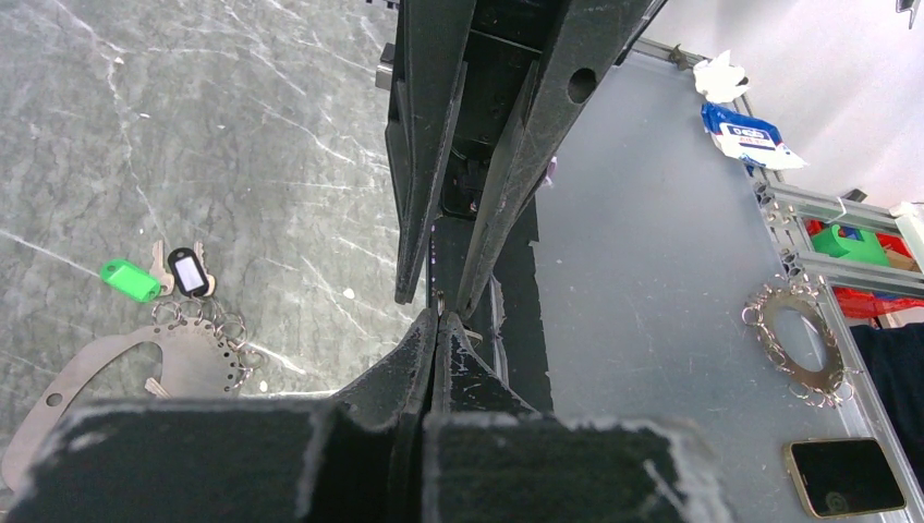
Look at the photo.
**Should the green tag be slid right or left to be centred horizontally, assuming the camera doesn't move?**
Right.

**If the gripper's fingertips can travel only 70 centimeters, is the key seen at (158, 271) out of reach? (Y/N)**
N.

